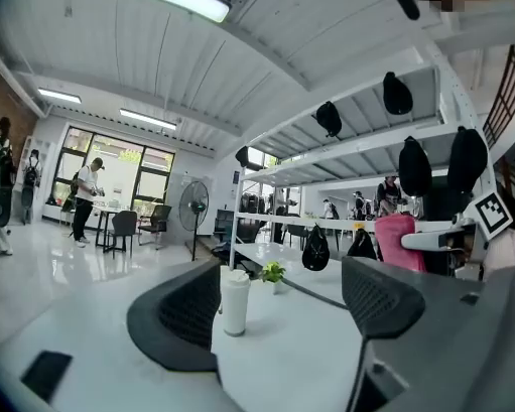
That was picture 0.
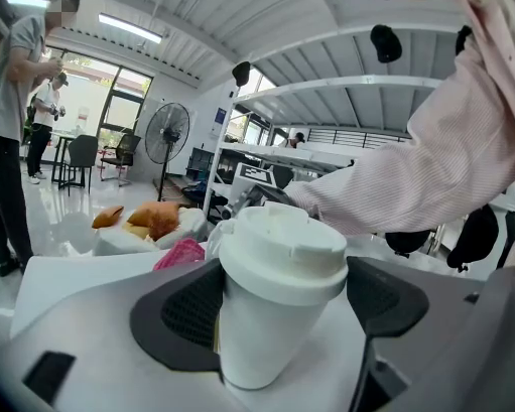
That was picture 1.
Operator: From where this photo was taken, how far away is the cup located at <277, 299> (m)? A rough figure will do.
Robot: Roughly 0.06 meters.
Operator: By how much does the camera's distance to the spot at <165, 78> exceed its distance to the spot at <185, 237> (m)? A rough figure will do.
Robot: Roughly 1.82 meters.
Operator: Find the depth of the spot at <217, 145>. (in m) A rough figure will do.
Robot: Roughly 1.28 meters.
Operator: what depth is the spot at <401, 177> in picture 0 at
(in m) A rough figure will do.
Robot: Roughly 0.47 meters.
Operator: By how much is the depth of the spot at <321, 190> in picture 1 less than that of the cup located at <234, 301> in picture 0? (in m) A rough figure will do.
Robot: 0.18 meters.
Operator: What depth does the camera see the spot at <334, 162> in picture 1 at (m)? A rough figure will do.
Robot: Roughly 0.58 meters.
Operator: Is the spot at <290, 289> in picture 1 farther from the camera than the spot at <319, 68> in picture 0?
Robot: Nope.
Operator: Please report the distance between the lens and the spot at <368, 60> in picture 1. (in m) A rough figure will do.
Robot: Roughly 0.60 meters.
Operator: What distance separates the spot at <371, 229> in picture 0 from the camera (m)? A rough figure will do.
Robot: Roughly 0.60 meters.
